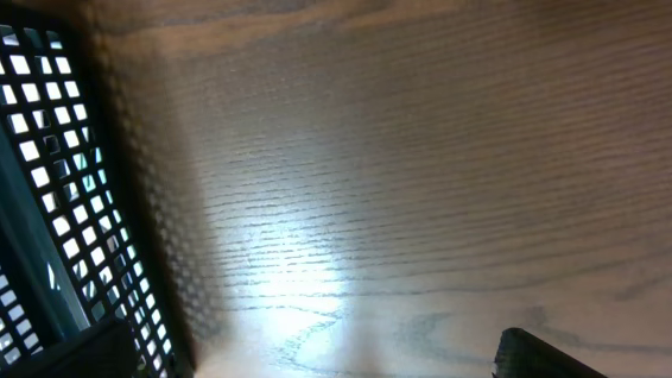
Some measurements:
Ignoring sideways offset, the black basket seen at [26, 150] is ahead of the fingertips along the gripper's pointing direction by 92 mm.
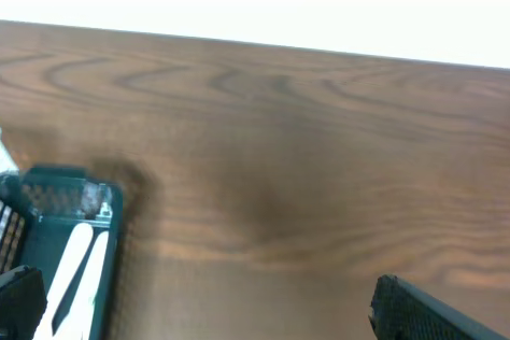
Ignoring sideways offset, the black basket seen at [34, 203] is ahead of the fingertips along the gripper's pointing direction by 248 mm.
